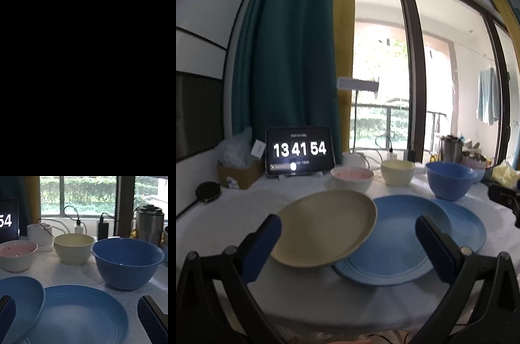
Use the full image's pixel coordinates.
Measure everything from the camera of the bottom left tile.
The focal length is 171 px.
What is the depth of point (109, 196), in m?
2.072
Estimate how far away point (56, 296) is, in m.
0.325
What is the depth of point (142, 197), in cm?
210.7
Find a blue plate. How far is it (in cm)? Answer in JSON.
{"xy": [20, 298], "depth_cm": 28.1}
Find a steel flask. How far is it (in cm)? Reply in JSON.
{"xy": [149, 226], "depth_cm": 44.2}
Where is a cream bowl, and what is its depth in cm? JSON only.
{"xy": [74, 248], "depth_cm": 43.8}
